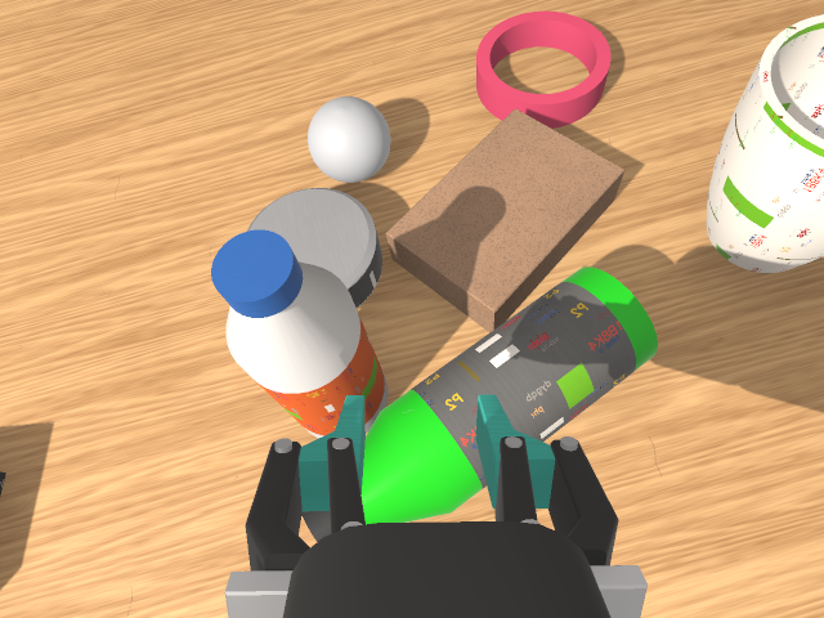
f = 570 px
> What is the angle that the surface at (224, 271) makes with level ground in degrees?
about 0°
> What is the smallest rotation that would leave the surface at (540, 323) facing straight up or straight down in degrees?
about 23°
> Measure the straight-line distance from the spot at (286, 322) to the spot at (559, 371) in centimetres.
about 13.4 cm
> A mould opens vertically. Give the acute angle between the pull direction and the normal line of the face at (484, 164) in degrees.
about 0°
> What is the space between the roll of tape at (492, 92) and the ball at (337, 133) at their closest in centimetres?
about 7.9 cm
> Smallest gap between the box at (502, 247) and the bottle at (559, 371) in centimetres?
about 0.9 cm
